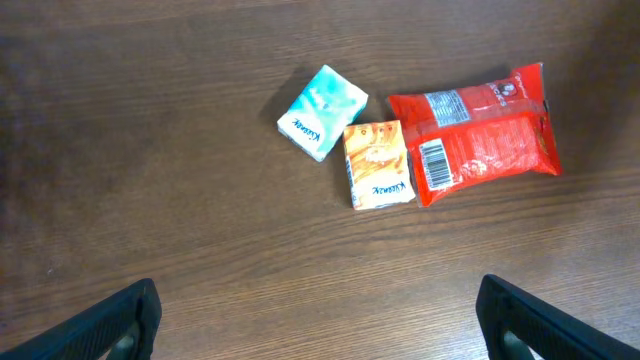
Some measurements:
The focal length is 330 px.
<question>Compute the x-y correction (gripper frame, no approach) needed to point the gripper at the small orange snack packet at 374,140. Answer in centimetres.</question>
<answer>4.9 centimetres to the right / 2.4 centimetres down</answer>
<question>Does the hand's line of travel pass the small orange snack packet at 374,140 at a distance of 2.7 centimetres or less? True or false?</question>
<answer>false</answer>
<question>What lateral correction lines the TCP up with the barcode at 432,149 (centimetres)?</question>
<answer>10.1 centimetres to the right</answer>
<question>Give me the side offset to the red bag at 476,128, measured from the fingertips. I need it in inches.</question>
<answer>5.6 inches to the right</answer>
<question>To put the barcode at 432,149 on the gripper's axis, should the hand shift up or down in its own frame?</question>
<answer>down</answer>
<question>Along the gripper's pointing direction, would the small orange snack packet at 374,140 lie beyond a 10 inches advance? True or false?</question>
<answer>false</answer>
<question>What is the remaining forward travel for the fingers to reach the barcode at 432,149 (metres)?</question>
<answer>0.203 metres</answer>
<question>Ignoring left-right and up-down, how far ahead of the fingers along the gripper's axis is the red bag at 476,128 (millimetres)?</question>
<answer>215 millimetres</answer>
